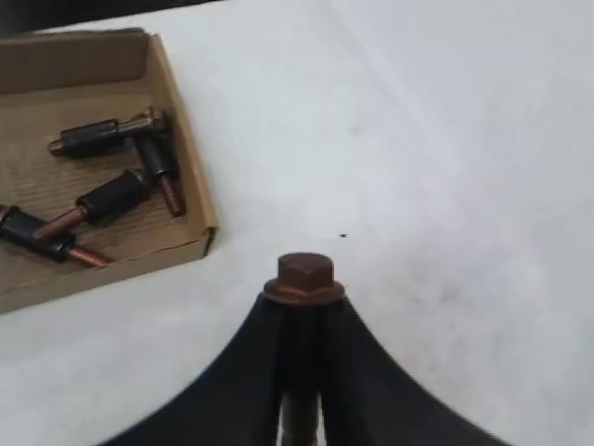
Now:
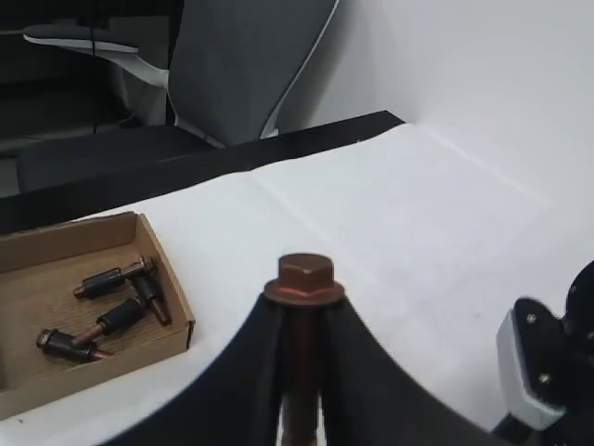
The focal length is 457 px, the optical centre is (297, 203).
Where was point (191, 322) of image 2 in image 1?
[212, 230]
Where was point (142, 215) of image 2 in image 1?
[156, 36]
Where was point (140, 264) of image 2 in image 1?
[147, 120]
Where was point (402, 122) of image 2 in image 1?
out of view
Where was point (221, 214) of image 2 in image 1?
[271, 51]
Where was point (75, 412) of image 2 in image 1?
[40, 330]
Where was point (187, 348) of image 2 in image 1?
[204, 256]
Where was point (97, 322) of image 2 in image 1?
[77, 206]
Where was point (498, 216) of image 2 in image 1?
out of view
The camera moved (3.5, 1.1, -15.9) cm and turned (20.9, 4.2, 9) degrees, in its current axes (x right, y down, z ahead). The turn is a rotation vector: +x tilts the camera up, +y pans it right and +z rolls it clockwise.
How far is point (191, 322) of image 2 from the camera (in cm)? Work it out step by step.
Match in image 1: (212, 230)
Lens distortion: small
With the camera's turn undone = (212, 230) rotated by (-20.9, -4.2, -9) degrees = (186, 429)
Parallax in y = 429 - 322 = 107 px
Pixels from centre = 429 - 203 = 226 px
Depth = (focal length × move down - pixels from centre × move ahead) / parallax = (457 × 1.1 - 226 × (-15.9)) / 107 = (502.7 - (-3593.4)) / 107 = 4096.1 / 107 = 38.3 cm
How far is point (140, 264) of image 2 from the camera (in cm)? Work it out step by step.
Match in image 1: (147, 120)
Lens distortion: small
With the camera's turn undone = (147, 120) rotated by (-20.9, -4.2, -9) degrees = (109, 316)
Parallax in y = 316 - 264 = 52 px
Pixels from centre = 316 - 203 = 113 px
Depth = (focal length × move down - pixels from centre × move ahead) / parallax = (457 × 1.1 - 113 × (-15.9)) / 52 = (502.7 - (-1796.7)) / 52 = 2299.4 / 52 = 44.2 cm
